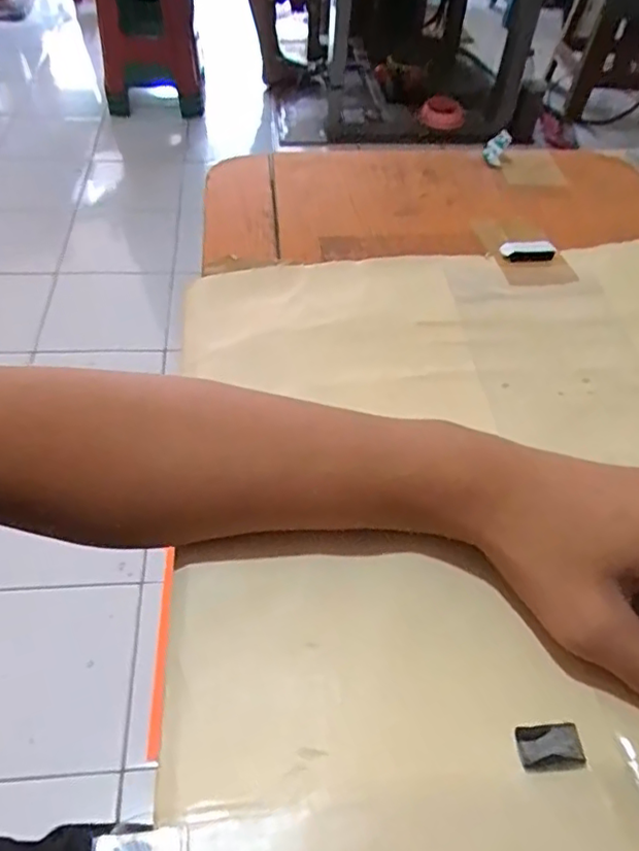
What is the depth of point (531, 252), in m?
0.408
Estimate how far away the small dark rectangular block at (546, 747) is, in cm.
21.7
